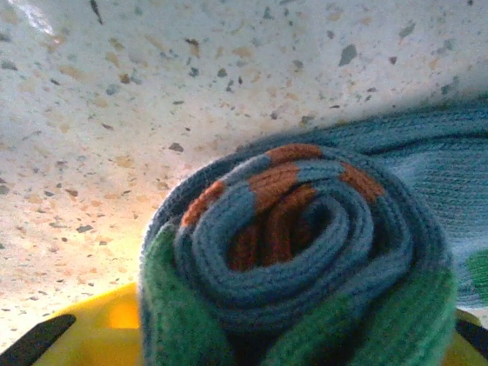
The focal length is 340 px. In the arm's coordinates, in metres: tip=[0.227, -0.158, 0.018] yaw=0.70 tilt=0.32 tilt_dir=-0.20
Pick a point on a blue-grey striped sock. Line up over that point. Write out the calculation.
Blue-grey striped sock: at (299, 245)
Going straight down, the gripper lands at: (252, 245)
Gap right in the image ≈ 0.008 m
Gap up in the image ≈ 0.023 m
Image right, in the arm's axes = (cos(yaw), sin(yaw)) = (cos(0.70), sin(0.70)) = (0.765, 0.644)
Image up, in the arm's axes = (-sin(yaw), cos(yaw)) = (-0.644, 0.765)
Move = gap right × image right + gap up × image up = 0.008 × (0.765, 0.644) + 0.023 × (-0.644, 0.765) = (-0.009, 0.023) m
New position = tip + move = (0.227, -0.158) + (-0.009, 0.023) = (0.218, -0.135) m
Length of the move = √((-0.009)² + 0.023²) = 0.025 m
Lined up before moving (within 0.02 m)? 0.025 ≥ 0.02, so no
